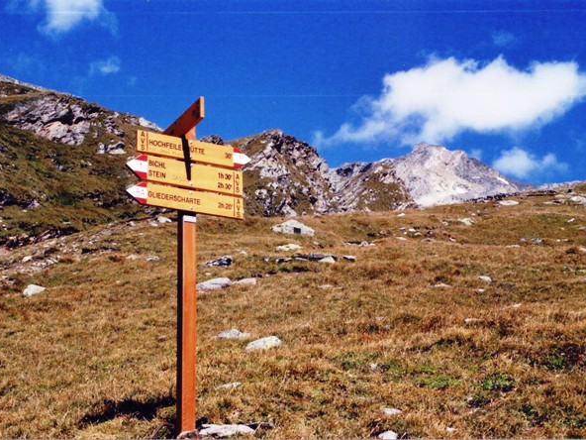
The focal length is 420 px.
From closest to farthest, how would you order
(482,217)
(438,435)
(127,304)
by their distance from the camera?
(438,435) < (127,304) < (482,217)

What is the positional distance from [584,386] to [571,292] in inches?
398

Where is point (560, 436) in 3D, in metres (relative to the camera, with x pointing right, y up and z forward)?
(3.64, -2.94, 5.76)

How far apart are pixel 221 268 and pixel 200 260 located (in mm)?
3115

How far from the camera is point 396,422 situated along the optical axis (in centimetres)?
637

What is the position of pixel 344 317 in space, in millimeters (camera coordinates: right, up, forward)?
(1721, -3232, 14043)

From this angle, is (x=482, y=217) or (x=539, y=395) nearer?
(x=539, y=395)

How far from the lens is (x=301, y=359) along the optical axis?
9312 mm

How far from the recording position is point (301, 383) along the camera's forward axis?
7937mm

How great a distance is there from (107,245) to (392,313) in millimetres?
23818

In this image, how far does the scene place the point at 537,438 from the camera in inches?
226

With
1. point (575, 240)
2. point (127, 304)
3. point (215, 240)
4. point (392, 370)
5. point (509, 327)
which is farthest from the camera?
point (575, 240)

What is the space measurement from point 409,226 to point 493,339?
3578 centimetres

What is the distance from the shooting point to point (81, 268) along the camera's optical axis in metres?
26.0

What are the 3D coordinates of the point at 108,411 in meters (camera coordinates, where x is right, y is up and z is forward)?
(-3.23, -3.36, 7.43)

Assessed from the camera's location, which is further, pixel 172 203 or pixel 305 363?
pixel 305 363

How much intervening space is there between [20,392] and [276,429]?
6547mm

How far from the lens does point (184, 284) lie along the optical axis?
6.73 m

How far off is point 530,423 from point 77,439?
22.0 feet

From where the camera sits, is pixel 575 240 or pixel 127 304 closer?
pixel 127 304

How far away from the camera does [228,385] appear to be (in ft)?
26.4

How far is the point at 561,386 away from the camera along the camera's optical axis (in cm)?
704

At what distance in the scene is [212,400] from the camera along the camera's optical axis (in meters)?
7.31
